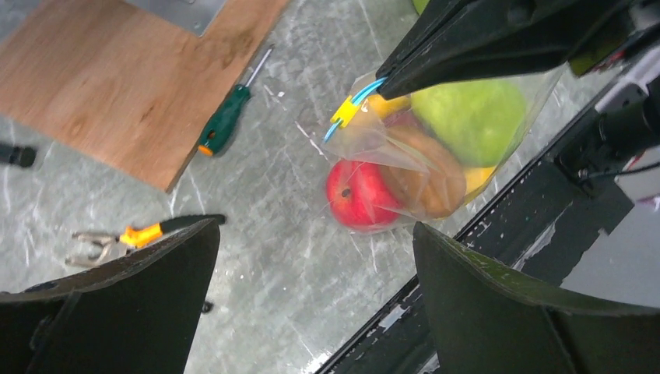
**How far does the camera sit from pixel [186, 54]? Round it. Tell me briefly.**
Pixel [186, 54] is at a depth of 0.37 m.

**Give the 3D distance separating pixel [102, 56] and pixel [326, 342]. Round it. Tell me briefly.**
The Euclidean distance from pixel [102, 56] to pixel [326, 342] measures 0.38 m.

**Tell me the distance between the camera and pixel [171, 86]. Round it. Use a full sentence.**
As far as I can tell, pixel [171, 86] is 0.36 m from the camera.

